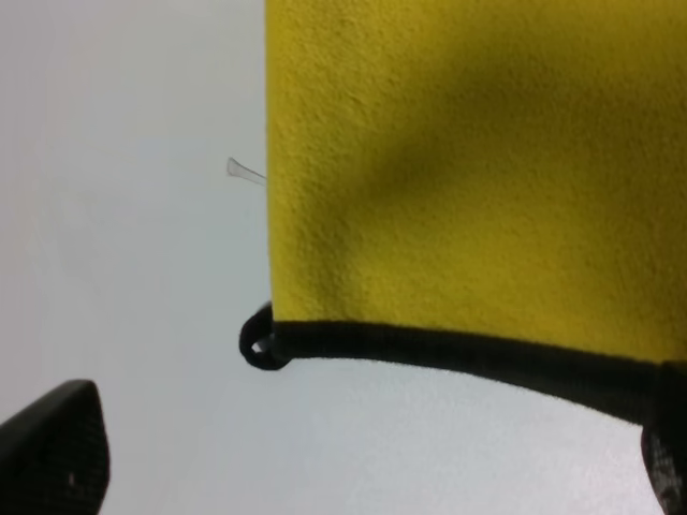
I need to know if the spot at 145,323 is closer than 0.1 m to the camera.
No
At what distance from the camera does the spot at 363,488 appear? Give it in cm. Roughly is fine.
The camera is 23 cm from the spot at 363,488.
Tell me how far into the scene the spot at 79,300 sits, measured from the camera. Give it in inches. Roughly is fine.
It's 12 in away.
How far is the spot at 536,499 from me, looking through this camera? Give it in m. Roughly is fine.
Roughly 0.20 m.
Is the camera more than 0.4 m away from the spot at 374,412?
No
